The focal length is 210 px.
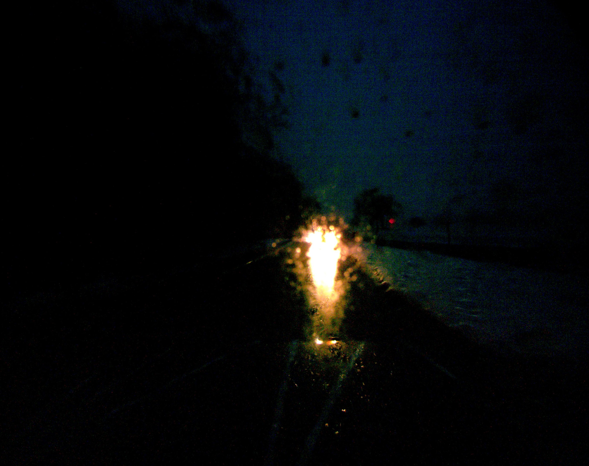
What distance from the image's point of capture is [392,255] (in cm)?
1073

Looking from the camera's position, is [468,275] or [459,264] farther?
[459,264]

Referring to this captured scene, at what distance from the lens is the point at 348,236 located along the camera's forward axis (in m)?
36.3

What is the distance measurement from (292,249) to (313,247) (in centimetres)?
218

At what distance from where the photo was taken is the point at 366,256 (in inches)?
439

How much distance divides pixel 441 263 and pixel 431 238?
729 inches

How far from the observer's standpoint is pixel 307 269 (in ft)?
30.4

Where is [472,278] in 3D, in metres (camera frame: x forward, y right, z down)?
(5.52, 4.73, 1.16)

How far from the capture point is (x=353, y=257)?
458 inches

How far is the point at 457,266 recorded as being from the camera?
726cm

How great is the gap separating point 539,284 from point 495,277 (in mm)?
804

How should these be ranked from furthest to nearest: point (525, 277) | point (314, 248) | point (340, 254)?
point (314, 248)
point (340, 254)
point (525, 277)

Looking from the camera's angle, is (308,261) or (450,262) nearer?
(450,262)

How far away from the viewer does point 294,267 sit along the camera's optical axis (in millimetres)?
9981

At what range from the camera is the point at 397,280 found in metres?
6.63

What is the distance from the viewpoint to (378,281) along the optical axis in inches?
249

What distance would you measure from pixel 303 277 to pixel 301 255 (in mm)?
6701

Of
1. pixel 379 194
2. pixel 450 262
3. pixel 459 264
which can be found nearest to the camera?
pixel 459 264

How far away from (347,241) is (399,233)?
1059 centimetres

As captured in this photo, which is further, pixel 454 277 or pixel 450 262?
pixel 450 262

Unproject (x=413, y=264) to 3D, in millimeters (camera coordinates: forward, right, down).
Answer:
(8193, 4682, 1133)

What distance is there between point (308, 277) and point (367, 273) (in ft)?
7.34

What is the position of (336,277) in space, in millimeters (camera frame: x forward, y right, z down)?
(7485, 1466, 1508)
